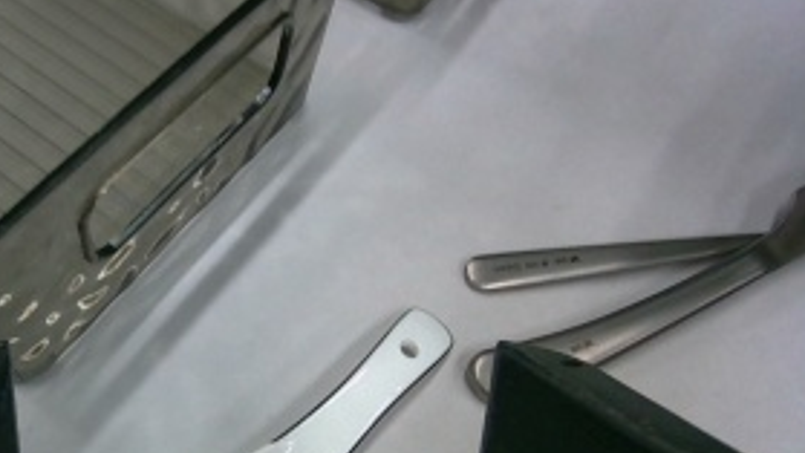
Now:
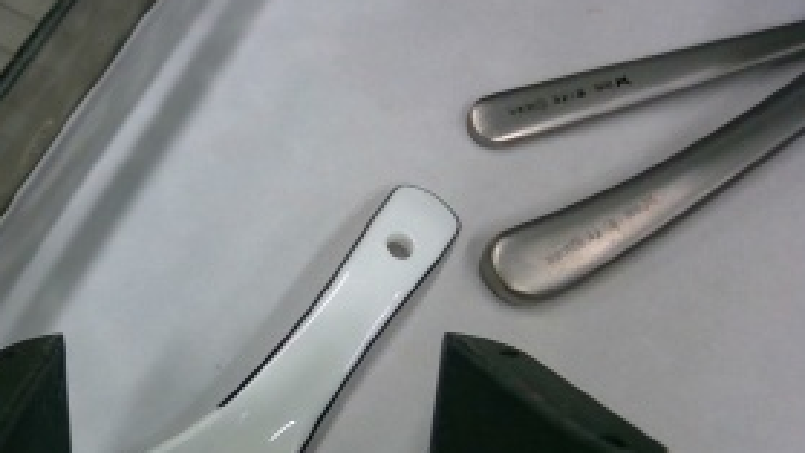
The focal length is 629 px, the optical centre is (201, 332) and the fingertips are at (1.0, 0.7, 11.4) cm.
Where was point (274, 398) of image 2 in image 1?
[313, 441]
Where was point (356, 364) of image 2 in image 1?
[370, 429]
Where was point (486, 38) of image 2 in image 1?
[480, 217]
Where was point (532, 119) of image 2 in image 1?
[510, 276]
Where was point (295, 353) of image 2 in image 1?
[330, 412]
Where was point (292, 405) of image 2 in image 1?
[326, 447]
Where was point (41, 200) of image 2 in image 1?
[155, 281]
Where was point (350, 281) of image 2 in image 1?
[373, 367]
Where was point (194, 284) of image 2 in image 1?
[259, 355]
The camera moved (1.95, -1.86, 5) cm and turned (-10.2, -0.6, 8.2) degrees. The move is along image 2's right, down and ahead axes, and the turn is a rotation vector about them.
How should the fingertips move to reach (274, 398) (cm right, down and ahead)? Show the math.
Match in image 1: (313, 441)
Lens distortion: small
Corrected for the turn = (313, 441) rotated by (10.2, 0.6, -8.2) degrees = (325, 311)
Disparity in y = 311 - 398 = -87 px
Pixels from centre = 311 - 332 = -21 px
Depth = (focal length * move down - pixels from centre * move ahead) / disparity = (629 * (-1.86) - (-21) * 5) / (-87) = (-1169.94 - (-105)) / (-87) = -1064.94 / (-87) = 12.2 cm
Right of the camera = (x - centre x) * depth / focal length = (274 - 201) * 12.2 / 629 = 1.4 cm
Down from the camera = (y - centre y) * depth / focal length = (398 - 332) * 12.2 / 629 = 1.3 cm
From the fingertips = (right, down, depth) - fingertips = (1.4, 1.3, 12.2) - (1.0, 0.7, 11.4) = (0.4, 0.6, 0.8) cm
Between the fingers? maybe
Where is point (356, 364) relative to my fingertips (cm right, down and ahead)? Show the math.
Match in image 1: (370, 429)
Lens distortion: small
Corrected for the turn = (370, 429) rotated by (10.2, 0.6, -8.2) degrees = (380, 291)
Disparity in y = 291 - 364 = -73 px
Pixels from centre = 291 - 332 = -41 px
Depth = (focal length * move down - pixels from centre * move ahead) / disparity = (629 * (-1.86) - (-41) * 5) / (-73) = (-1169.94 - (-205)) / (-73) = -964.94 / (-73) = 13.2 cm
Right of the camera = (x - centre x) * depth / focal length = (356 - 201) * 13.2 / 629 = 3.3 cm
Down from the camera = (y - centre y) * depth / focal length = (364 - 332) * 13.2 / 629 = 0.7 cm
From the fingertips = (right, down, depth) - fingertips = (3.3, 0.7, 13.2) - (1.0, 0.7, 11.4) = (2.3, 0.0, 1.8) cm
Between the fingers? no
